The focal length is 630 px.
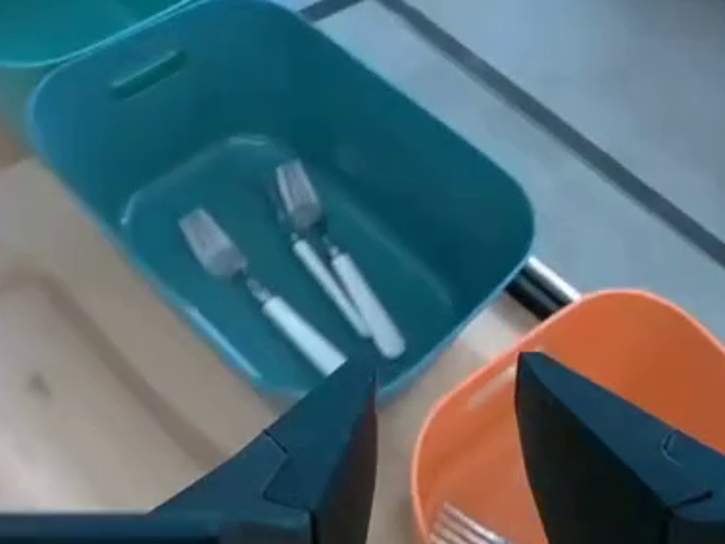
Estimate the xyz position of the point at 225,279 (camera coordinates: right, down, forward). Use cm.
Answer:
(-9.3, 0.5, 44.4)

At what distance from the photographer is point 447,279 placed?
45.0cm

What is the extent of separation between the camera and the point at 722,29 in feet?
7.057

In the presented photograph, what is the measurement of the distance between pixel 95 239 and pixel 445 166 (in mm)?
251

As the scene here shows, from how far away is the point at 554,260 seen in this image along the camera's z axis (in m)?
1.546

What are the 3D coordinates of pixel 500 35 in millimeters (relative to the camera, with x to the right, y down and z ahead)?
(446, -759, 2003)

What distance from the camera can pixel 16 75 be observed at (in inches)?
15.05

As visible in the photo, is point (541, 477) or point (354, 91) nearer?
point (541, 477)

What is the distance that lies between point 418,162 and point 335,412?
1.159 ft

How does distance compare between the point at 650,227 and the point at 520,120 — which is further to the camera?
the point at 520,120

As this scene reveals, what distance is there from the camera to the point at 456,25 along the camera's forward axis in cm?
200.9

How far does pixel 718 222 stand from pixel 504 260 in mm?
1583

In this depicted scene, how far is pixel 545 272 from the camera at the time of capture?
0.462m

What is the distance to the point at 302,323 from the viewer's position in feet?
1.395

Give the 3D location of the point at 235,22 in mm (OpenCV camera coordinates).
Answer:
(-85, -170, 436)

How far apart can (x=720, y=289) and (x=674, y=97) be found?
717mm

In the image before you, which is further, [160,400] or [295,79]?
[295,79]

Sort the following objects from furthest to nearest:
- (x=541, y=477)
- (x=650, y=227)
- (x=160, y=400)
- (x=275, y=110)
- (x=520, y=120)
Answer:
(x=520, y=120) > (x=650, y=227) > (x=275, y=110) > (x=160, y=400) > (x=541, y=477)

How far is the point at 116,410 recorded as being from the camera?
0.394 m

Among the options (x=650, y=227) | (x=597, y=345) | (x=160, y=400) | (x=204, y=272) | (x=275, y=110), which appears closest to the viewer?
(x=597, y=345)

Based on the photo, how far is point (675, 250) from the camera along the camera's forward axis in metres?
1.604

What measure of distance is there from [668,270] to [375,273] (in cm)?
135.6

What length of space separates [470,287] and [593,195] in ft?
4.558
